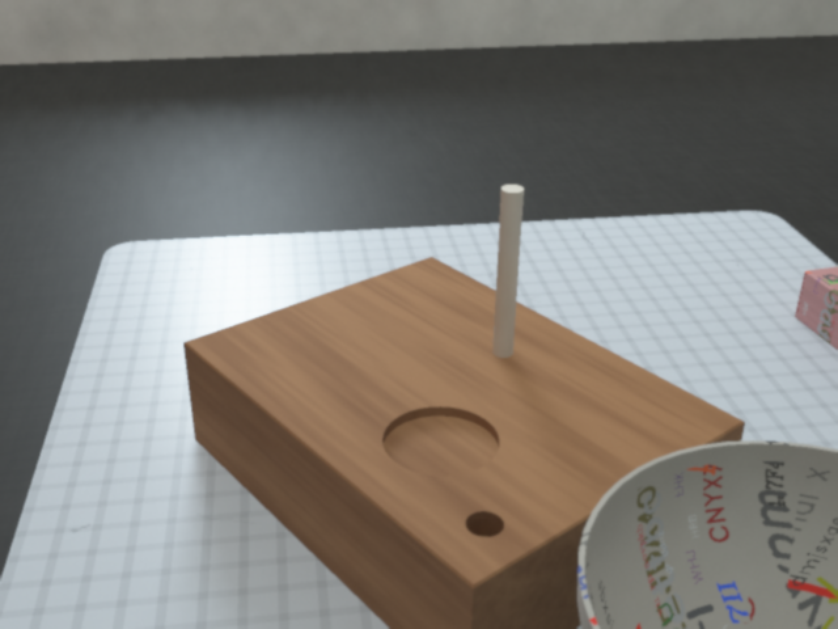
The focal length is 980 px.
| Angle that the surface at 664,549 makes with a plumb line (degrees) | 28 |
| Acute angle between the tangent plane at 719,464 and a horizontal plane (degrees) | 86 |
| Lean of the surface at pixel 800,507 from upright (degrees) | 19 |
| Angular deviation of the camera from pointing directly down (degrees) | 61 |
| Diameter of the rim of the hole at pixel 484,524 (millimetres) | 9 |
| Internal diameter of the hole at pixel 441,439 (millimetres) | 29 |
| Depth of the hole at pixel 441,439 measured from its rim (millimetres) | 3 |
